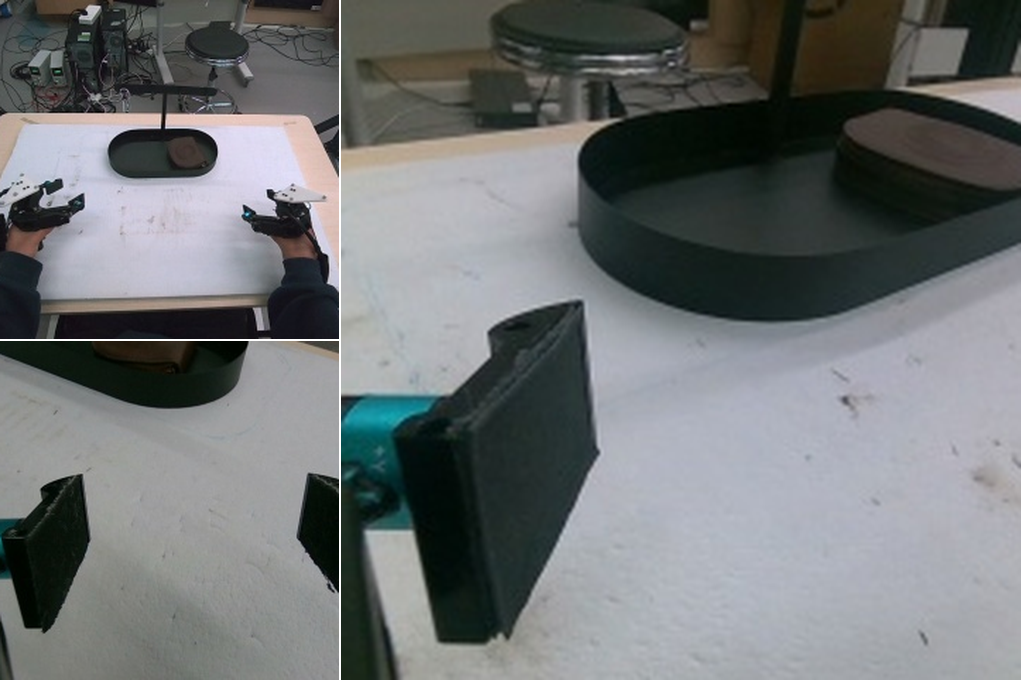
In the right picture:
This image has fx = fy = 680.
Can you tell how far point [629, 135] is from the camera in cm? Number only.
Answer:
34.3
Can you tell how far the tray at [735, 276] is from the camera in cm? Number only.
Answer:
25.4
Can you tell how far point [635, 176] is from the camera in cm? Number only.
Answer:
35.2
